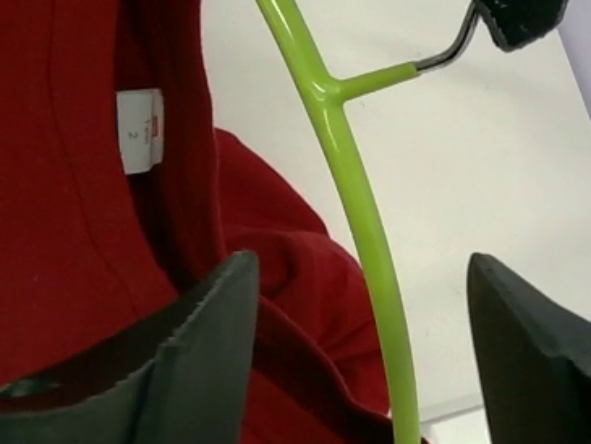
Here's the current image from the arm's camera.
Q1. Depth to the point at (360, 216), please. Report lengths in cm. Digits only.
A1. 16

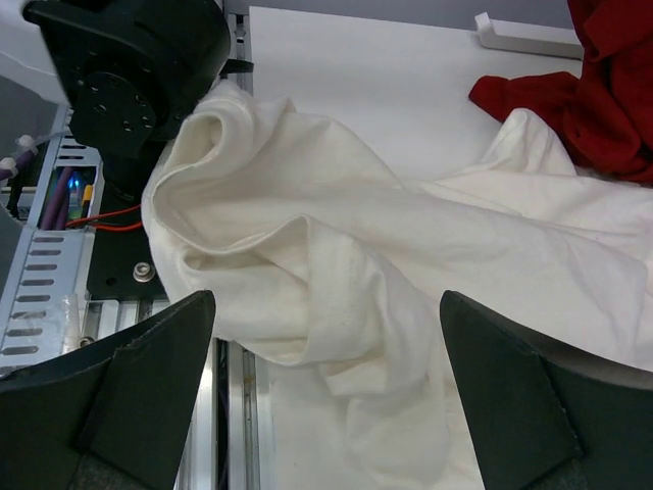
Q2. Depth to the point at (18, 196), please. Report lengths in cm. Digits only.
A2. 28

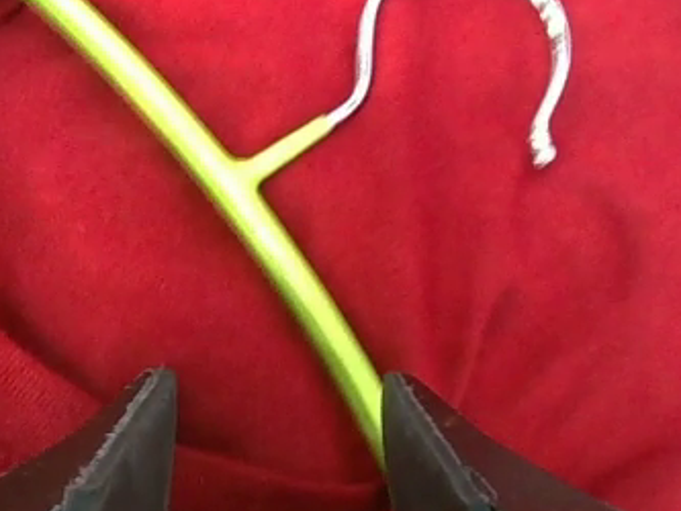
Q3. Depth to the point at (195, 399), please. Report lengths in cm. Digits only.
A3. 16

